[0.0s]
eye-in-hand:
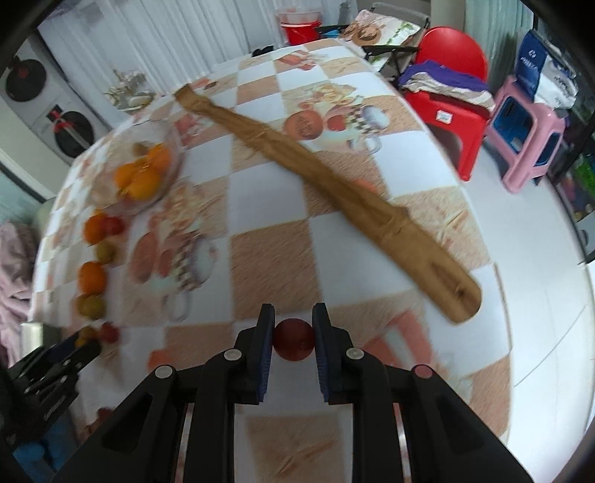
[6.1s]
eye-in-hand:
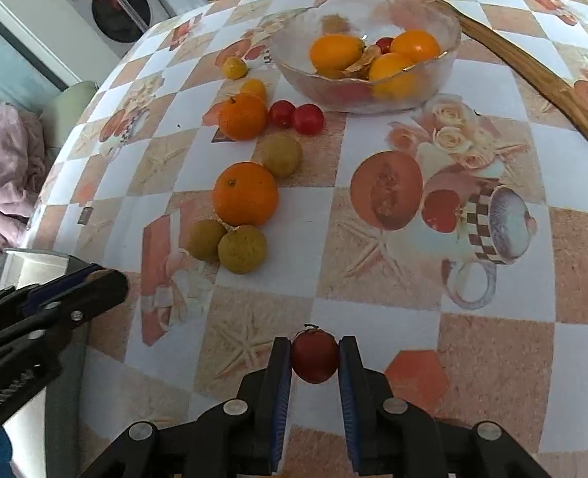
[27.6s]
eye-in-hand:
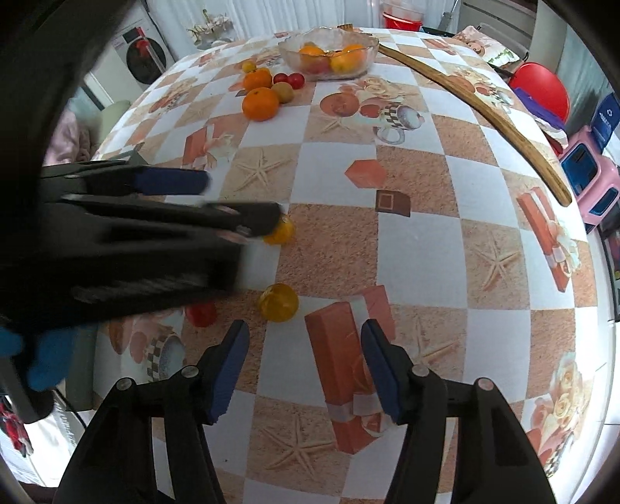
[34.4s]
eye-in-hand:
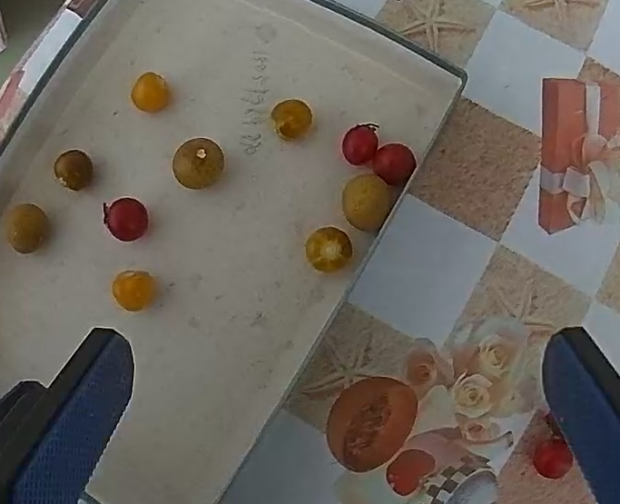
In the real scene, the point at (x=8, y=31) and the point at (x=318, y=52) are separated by 554 mm, point to point.
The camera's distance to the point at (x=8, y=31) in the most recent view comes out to 631 mm.
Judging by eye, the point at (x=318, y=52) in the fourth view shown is 309 mm from the camera.
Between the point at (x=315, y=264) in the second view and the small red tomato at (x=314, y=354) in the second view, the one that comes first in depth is the small red tomato at (x=314, y=354) in the second view.
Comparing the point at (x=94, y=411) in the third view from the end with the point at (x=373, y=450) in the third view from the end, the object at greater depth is the point at (x=94, y=411) in the third view from the end.
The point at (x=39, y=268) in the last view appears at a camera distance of 305 mm.
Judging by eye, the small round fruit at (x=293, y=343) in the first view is 102 mm from the camera.
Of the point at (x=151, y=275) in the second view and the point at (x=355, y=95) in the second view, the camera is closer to the point at (x=355, y=95) in the second view.
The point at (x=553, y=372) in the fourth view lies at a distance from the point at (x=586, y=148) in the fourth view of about 227 mm.
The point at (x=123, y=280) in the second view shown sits 152 mm from the camera.
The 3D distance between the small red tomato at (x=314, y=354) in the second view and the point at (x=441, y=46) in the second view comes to 208 mm.
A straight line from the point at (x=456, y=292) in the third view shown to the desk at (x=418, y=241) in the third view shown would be 43 mm long.
